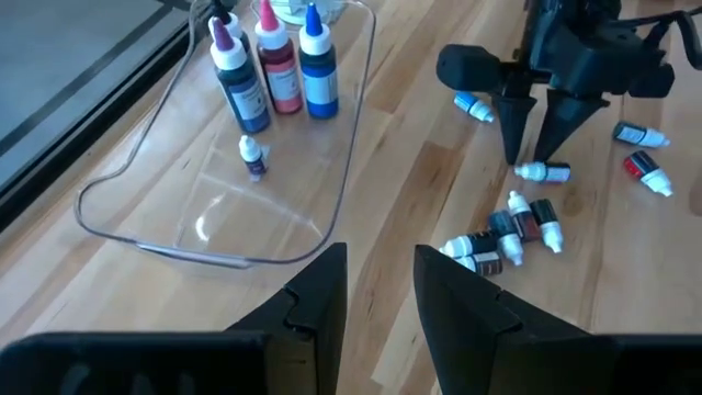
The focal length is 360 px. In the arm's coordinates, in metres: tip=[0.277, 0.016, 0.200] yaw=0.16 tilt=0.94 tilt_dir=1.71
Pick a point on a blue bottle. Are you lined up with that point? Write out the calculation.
Blue bottle: pixel (318, 53)
Going straight down, the gripper lands at: (361, 368)
Gap right in the image ≈ -0.040 m
Gap up in the image ≈ 0.241 m
Image right, in the arm's axes = (cos(yaw), sin(yaw)) = (cos(0.16), sin(0.16)) = (0.987, 0.159)
Image up, in the arm's axes = (-sin(yaw), cos(yaw)) = (-0.159, 0.987)
Move = gap right × image right + gap up × image up = -0.040 × (0.987, 0.159) + 0.241 × (-0.159, 0.987) = (-0.078, 0.232) m
New position = tip + move = (0.277, 0.016) + (-0.078, 0.232) = (0.199, 0.248) m
Length of the move = √((-0.078)² + 0.232²) = 0.245 m
Lined up (within 0.02 m)? 0.245 ≥ 0.02, so no
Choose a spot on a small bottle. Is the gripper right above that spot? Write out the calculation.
Small bottle: pixel (642, 168)
Going straight down, the gripper lands at: (361, 368)
Gap right in the image ≈ 0.275 m
Gap up in the image ≈ 0.171 m
Image right, in the arm's axes = (cos(yaw), sin(yaw)) = (cos(0.16), sin(0.16)) = (0.987, 0.159)
Image up, in the arm's axes = (-sin(yaw), cos(yaw)) = (-0.159, 0.987)
Move = gap right × image right + gap up × image up = 0.275 × (0.987, 0.159) + 0.171 × (-0.159, 0.987) = (0.244, 0.213) m
New position = tip + move = (0.277, 0.016) + (0.244, 0.213) = (0.521, 0.229) m
Length of the move = √(0.244² + 0.213²) = 0.324 m
Lined up (within 0.02 m)? 0.324 ≥ 0.02, so no
